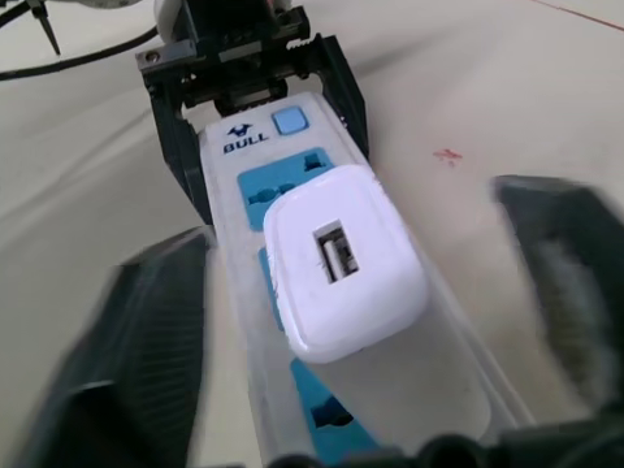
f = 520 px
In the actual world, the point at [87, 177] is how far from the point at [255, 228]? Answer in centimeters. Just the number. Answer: 15.3
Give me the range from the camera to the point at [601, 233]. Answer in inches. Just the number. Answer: 2.9
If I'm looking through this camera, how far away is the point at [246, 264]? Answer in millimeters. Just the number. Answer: 144
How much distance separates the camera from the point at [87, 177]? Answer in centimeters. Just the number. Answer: 26.4
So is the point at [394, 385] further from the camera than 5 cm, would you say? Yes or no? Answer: Yes
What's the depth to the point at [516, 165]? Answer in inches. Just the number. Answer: 7.8
